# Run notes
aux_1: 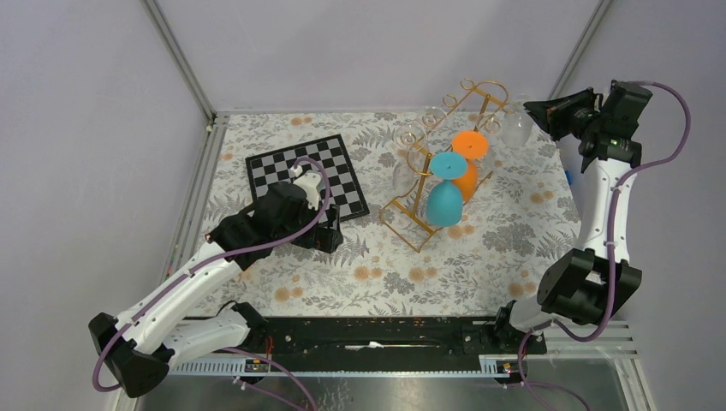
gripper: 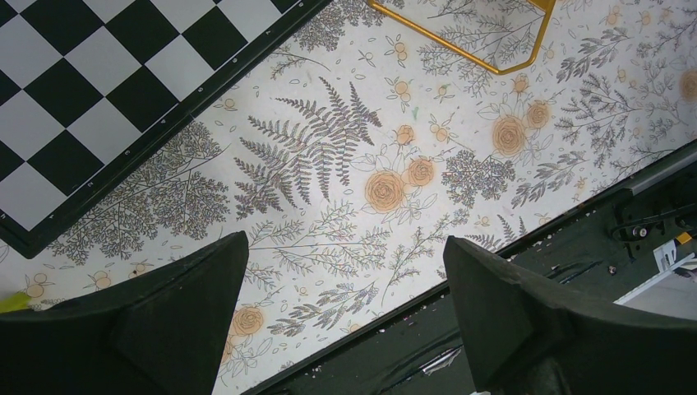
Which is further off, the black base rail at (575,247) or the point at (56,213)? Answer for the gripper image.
black base rail at (575,247)
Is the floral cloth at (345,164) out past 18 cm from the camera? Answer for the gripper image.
Yes.
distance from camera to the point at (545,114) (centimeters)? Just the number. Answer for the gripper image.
37.5
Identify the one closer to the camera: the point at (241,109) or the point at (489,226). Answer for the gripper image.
point at (241,109)
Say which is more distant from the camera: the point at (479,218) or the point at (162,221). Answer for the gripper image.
point at (479,218)
